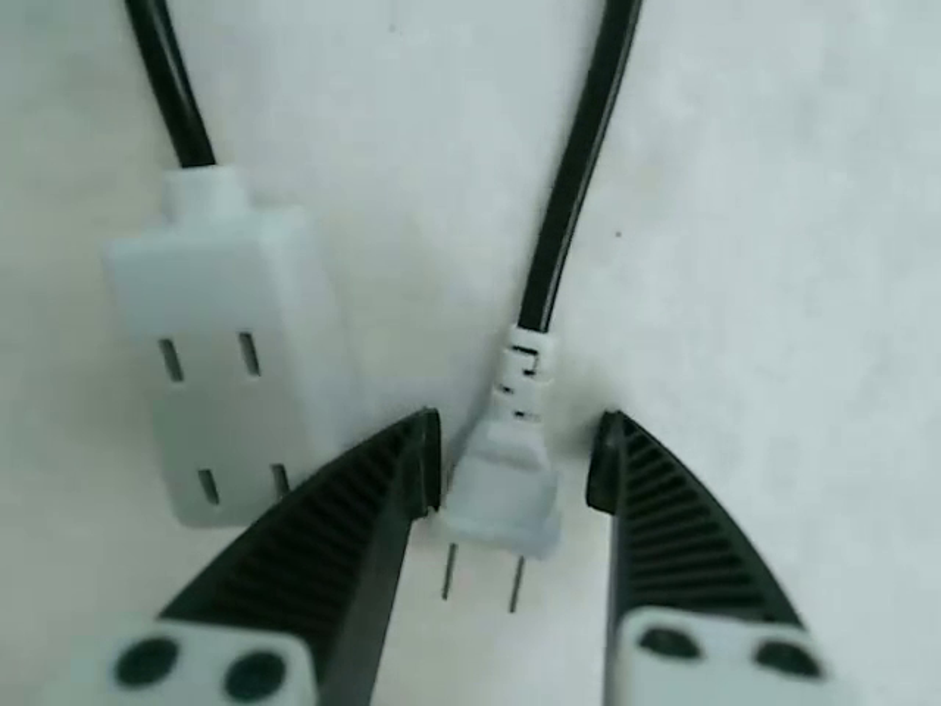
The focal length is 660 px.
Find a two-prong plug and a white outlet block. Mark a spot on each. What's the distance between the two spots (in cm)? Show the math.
Two-prong plug: at (507, 493), depth ≈ 13.4 cm
White outlet block: at (222, 383), depth ≈ 12.2 cm
Offset across the image ≈ 5.7 cm
Depth offset = 13.4 - 12.2 = 1.2 cm
Total distance = √(offset across the image² + depth offset²) = √(5.7² + 1.2²) = 5.8 cm
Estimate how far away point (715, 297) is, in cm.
12.5
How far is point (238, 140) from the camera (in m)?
0.119
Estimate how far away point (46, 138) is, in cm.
12.0
